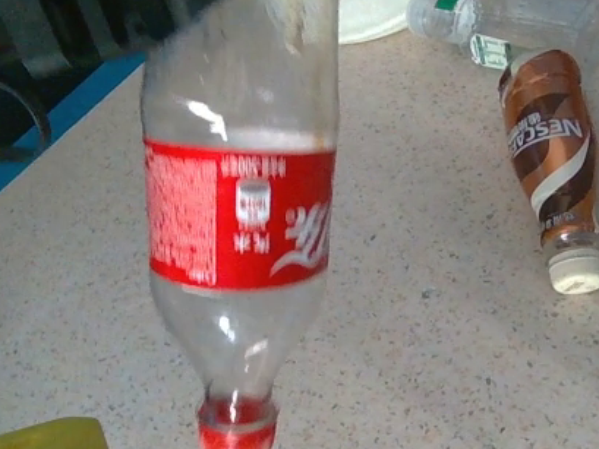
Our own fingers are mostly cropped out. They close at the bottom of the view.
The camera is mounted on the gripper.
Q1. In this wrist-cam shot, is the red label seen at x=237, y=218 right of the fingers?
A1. No.

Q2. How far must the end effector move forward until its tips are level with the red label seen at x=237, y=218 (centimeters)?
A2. 8.5 cm.

